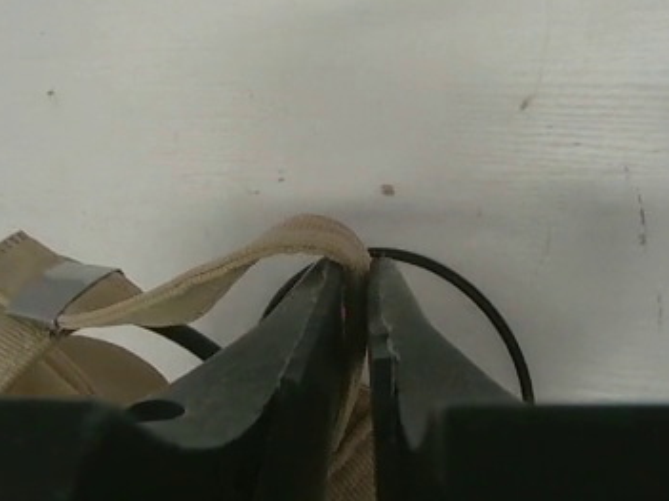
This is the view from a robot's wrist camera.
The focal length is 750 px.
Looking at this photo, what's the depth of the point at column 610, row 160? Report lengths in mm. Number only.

298

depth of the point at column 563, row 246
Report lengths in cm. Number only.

31.2

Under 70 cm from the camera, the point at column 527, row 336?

yes

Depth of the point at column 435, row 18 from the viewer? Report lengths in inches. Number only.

12.7

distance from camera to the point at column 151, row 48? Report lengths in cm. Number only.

38.9

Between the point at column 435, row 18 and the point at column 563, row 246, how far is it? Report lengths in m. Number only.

0.114

